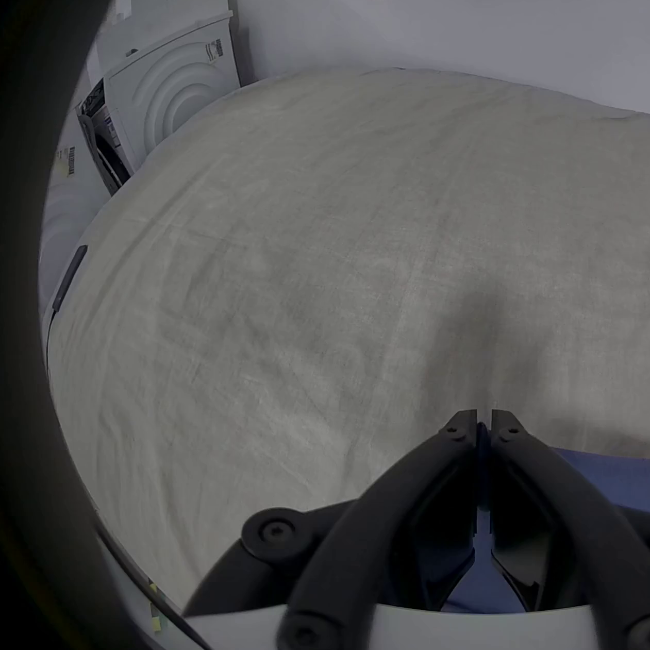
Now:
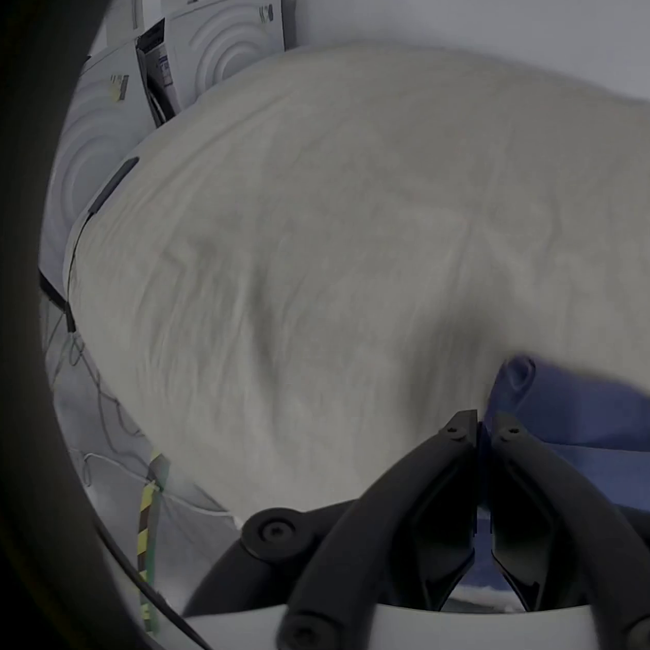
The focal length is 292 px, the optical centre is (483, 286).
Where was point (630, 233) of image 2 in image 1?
[596, 413]
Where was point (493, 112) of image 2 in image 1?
[423, 187]
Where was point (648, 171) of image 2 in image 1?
[642, 257]
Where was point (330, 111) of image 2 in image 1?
[231, 207]
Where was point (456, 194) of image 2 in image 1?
[337, 387]
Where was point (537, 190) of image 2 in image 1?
[456, 361]
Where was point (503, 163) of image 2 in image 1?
[413, 306]
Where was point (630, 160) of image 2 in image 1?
[617, 242]
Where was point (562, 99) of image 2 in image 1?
[530, 137]
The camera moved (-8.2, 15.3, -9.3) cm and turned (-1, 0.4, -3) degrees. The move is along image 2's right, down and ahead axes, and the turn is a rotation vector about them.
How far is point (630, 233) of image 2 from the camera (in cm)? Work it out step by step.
In image 1: (596, 413)
Lens distortion: too large to triangulate
Estimated depth ≈ 28.9 cm
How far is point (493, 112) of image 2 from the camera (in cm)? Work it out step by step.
In image 1: (423, 187)
Lens distortion: too large to triangulate
Estimated depth ≈ 41.5 cm
